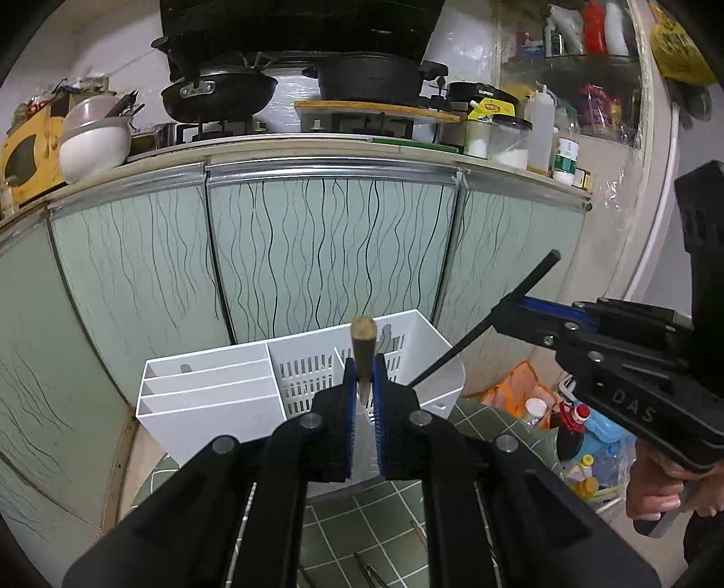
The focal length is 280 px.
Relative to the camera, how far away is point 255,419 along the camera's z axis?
0.157 meters

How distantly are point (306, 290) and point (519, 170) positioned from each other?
1.657 ft

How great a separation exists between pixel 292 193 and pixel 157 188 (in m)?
0.251

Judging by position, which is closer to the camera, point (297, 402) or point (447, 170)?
point (297, 402)

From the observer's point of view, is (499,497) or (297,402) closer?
(499,497)

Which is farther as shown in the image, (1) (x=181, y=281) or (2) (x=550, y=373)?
(2) (x=550, y=373)

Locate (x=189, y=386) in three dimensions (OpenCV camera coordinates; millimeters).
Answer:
(-115, 58, 154)

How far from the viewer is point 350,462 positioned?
0.238 feet

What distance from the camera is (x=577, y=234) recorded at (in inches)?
22.91

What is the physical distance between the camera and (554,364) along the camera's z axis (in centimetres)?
71.6

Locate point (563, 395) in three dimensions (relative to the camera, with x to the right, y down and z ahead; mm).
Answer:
(611, 290, 643)

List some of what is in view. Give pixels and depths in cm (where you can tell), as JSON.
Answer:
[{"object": "white utensil caddy", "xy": [204, 403], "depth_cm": 14.7}, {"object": "brown wooden chopstick", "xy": [362, 348]}, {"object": "wok", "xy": [217, 91], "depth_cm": 43.0}]

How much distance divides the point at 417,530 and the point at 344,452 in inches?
10.40

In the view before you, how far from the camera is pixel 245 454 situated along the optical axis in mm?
68

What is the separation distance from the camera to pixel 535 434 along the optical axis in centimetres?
32.0

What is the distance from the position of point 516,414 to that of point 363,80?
37.64 inches

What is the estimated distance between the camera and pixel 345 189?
0.442m

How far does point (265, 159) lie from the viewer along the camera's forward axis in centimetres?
38.9
